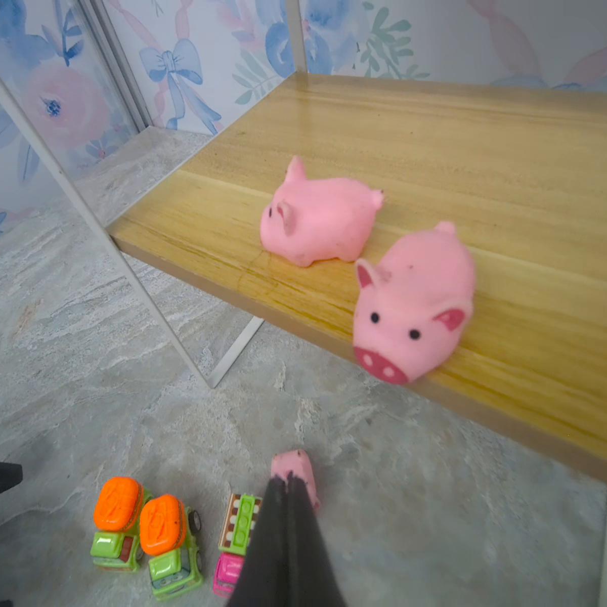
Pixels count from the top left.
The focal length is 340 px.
**How wide is the small pink plastic pig at <414, 308>, so I know how far to open the claw? Use centimeters. Number only.**
3.9

